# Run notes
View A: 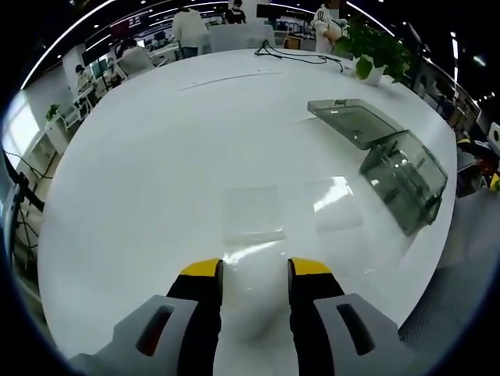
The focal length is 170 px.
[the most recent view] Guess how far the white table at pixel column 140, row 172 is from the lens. 18.0 cm
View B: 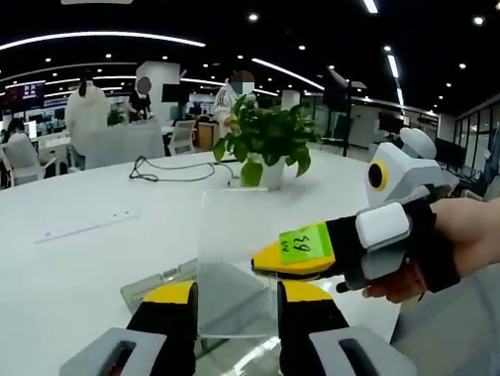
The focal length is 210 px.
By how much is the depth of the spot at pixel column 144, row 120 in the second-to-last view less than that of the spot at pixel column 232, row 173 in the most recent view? 61.8 cm
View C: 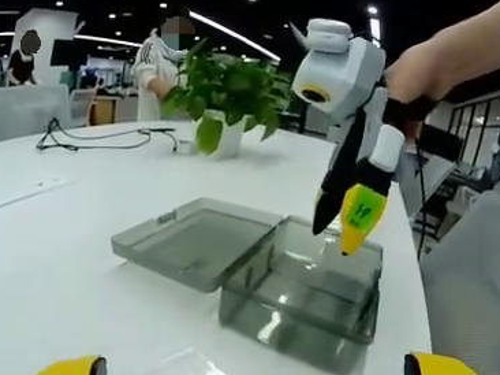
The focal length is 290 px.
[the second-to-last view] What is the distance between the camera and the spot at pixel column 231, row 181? 77.8 cm
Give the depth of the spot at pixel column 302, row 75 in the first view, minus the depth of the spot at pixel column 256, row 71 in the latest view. -30.6 cm
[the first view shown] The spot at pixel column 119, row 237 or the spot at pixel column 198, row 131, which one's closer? the spot at pixel column 119, row 237
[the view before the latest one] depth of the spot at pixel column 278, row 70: 499.1 cm
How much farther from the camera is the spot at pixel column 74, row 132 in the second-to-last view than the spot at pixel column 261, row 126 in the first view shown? 131.0 cm
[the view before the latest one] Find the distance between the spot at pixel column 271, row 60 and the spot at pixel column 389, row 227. 572.7 cm
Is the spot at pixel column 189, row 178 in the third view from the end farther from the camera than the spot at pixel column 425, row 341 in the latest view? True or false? false
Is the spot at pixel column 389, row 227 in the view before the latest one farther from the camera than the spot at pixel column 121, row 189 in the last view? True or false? false
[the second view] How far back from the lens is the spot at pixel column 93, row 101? 162.0 cm
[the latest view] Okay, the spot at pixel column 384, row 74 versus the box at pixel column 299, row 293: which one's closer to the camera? the spot at pixel column 384, row 74
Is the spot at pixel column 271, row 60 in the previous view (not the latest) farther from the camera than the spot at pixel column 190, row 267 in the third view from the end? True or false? true
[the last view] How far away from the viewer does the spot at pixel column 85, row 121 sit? 265.8 cm
